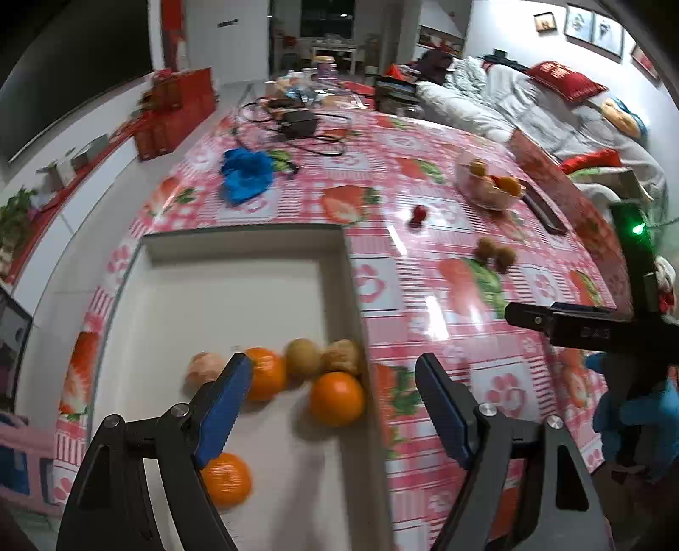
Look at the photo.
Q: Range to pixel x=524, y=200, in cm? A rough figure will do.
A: 38 cm
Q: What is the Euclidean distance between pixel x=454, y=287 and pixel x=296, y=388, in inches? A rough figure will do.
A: 7 in
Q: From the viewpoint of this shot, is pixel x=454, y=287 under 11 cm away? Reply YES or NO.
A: NO
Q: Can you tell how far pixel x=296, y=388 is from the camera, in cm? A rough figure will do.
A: 18 cm
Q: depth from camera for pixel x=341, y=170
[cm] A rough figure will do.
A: 36 cm
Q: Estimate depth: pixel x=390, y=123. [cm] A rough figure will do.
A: 52 cm
